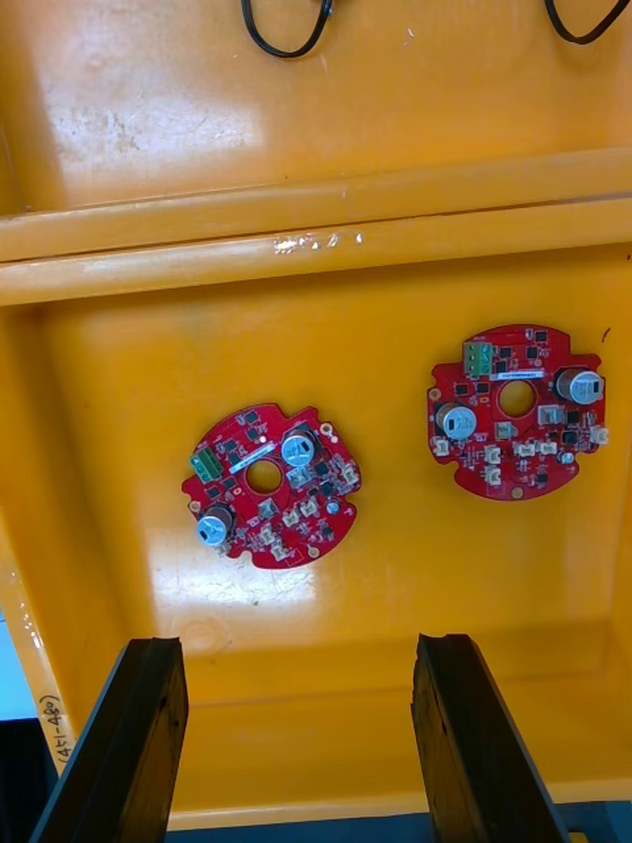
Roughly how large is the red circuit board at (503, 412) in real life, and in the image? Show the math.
Actual size ≈ 9.0 cm
Edges: (428, 412), (603, 412)
Size in the image = 603 - 428 = 175 px
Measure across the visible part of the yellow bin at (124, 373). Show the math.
Actual size ≈ 38.4 cm
Edges: (315, 817), (316, 49)
Size in the image = √((316 - 315)² + (817 - 49)²) = 768 px
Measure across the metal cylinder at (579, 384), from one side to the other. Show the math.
Actual size ≈ 1.6 cm
Edges: (579, 369), (579, 403)
Size in the image = 403 - 369 = 34 px
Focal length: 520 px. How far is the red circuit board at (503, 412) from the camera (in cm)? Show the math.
Distance from the camera = focal length × actual size / size in the image = 520 × 9.0 / 175 = 26.7 cm
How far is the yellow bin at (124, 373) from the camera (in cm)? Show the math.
Distance from the camera = focal length × actual size / size in the image = 520 × 38.4 / 768 = 26.0 cm
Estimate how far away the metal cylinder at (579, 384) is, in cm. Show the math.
Distance from the camera = focal length × actual size / size in the image = 520 × 1.6 / 34 = 24.5 cm
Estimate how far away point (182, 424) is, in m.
0.275
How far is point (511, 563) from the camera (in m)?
0.303
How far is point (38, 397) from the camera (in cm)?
25.7
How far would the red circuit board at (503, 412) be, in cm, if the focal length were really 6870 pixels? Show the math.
Distance from the camera = focal length × actual size / size in the image = 6870 × 9.0 / 175 = 353.3 cm
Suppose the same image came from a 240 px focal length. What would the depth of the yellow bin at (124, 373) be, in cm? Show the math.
Distance from the camera = focal length × actual size / size in the image = 240 × 38.4 / 768 = 12.0 cm
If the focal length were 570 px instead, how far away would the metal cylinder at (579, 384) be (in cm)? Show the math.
Distance from the camera = focal length × actual size / size in the image = 570 × 1.6 / 34 = 26.8 cm
